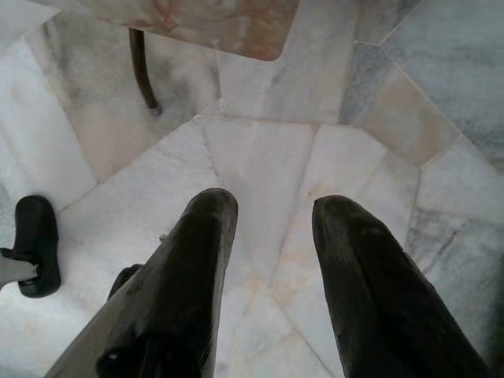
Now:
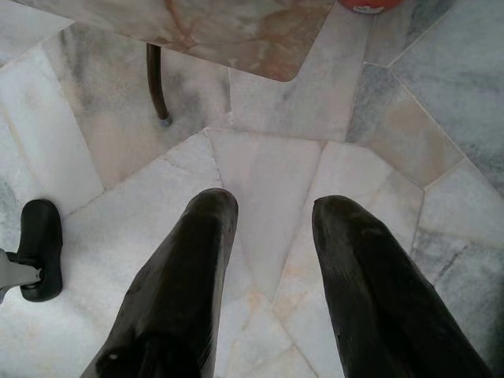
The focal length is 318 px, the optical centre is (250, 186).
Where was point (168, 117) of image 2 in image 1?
[157, 107]
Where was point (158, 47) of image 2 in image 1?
[141, 32]
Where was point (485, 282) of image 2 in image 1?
[484, 259]
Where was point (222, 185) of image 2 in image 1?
[215, 173]
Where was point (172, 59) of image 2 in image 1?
[159, 47]
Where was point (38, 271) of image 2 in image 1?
[34, 267]
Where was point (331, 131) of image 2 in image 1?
[323, 113]
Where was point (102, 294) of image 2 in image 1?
[101, 287]
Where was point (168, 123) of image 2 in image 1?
[158, 112]
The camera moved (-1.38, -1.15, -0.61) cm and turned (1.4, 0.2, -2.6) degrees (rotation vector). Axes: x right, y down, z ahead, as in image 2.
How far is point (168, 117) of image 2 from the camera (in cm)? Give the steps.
In image 1: (157, 107)
Lens distortion: small
With the camera's turn undone = (157, 107) rotated by (-1.4, -0.2, 2.6) degrees = (160, 111)
Disparity in x = 160 − 168 = -8 px, too small to triangulate
Depth ≈ 63.5 cm
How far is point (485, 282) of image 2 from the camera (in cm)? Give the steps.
In image 1: (484, 259)
Lens distortion: small
With the camera's turn undone = (484, 259) rotated by (-1.4, -0.2, 2.6) degrees = (480, 278)
Disparity in x = 480 − 485 = -5 px, too small to triangulate
Depth ≈ 67.5 cm
